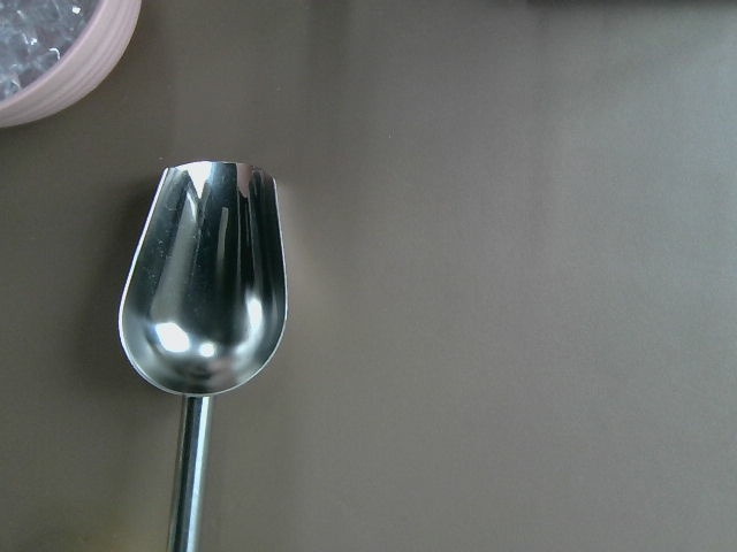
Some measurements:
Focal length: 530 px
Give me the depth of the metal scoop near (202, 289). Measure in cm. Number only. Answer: 33.4
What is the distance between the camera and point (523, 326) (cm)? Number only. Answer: 35.7
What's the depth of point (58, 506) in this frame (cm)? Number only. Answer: 35.8
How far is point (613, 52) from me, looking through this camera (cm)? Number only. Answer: 35.3
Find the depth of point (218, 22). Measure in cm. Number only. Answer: 35.3
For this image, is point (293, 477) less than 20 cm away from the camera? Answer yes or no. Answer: No
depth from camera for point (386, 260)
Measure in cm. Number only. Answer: 35.6
